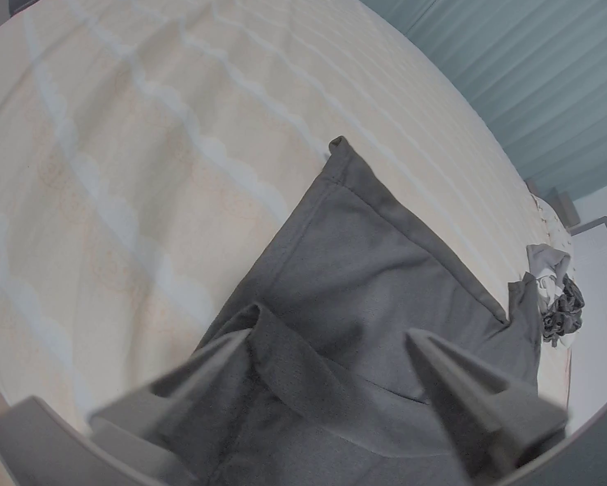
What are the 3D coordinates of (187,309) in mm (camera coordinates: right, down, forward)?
(-61, 35, 104)

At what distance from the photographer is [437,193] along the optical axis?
24.9 cm

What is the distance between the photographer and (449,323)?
17.7 cm

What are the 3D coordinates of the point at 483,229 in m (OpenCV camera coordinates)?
(0.308, -0.018, 0.290)

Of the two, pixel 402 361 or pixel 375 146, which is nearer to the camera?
pixel 402 361

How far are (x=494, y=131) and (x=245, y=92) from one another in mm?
1644

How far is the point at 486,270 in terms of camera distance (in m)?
0.253

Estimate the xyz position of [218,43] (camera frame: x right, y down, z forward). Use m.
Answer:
(-0.098, -0.209, 0.166)

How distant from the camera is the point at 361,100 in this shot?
0.242 meters

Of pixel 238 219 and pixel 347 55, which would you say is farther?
pixel 347 55

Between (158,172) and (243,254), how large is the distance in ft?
0.237

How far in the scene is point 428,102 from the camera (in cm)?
38.2

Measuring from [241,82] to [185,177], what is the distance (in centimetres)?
11.6

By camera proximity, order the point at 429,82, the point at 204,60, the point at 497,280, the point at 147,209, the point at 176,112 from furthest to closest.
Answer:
the point at 429,82
the point at 497,280
the point at 204,60
the point at 176,112
the point at 147,209

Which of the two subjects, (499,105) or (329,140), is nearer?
(329,140)

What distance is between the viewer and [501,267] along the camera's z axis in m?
0.286

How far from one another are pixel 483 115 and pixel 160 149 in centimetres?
166.8

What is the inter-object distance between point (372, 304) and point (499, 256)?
1.140ft

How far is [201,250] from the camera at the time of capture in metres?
0.116

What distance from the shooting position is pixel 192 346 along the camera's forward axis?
0.098 m

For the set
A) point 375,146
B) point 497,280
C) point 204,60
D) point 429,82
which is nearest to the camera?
point 204,60

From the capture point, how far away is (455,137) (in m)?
0.386

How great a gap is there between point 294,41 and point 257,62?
107 mm
